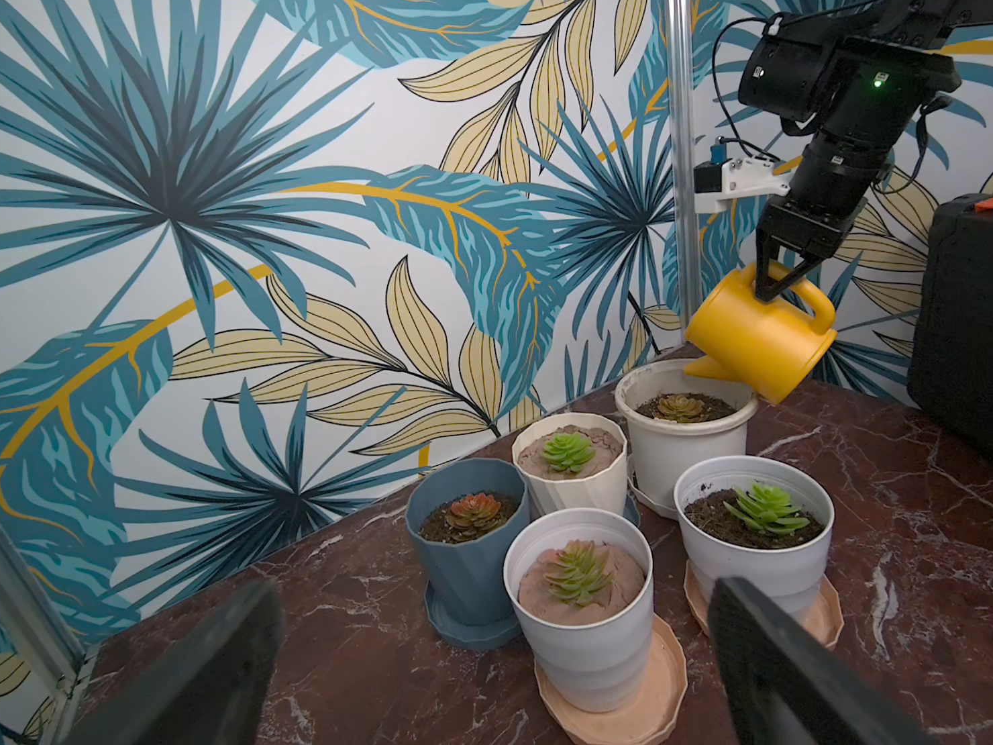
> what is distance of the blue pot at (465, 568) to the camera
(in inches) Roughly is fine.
approx. 17 in
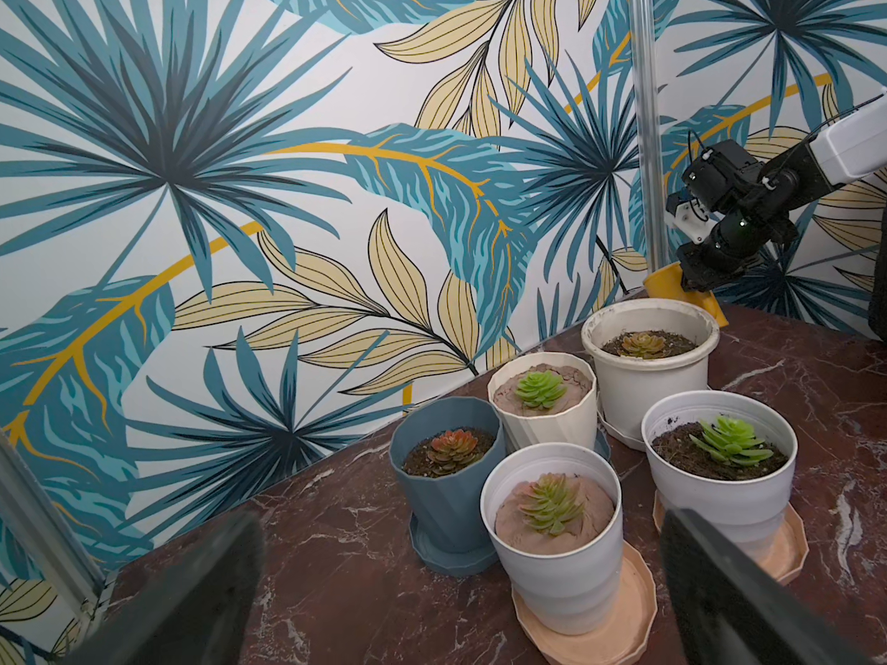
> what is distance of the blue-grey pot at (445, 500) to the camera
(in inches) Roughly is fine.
approx. 17 in
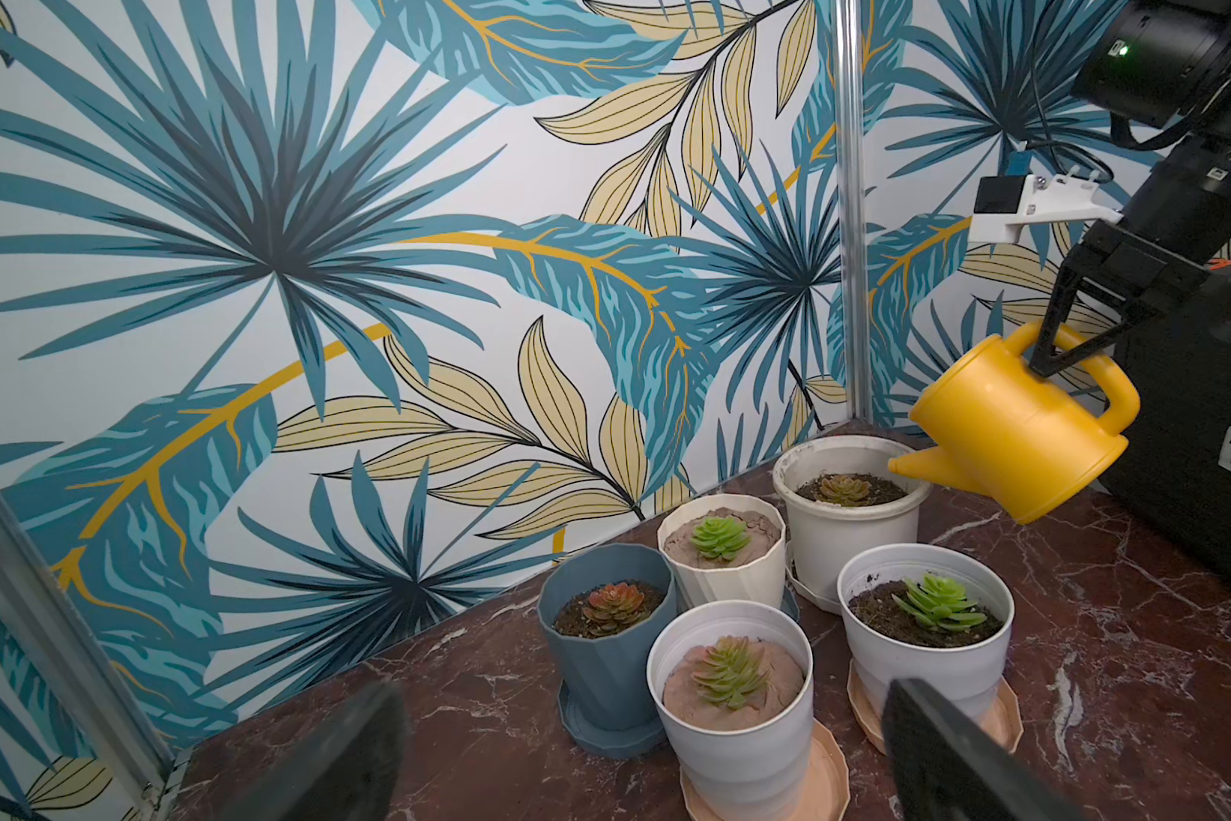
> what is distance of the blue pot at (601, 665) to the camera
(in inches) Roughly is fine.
approx. 17 in
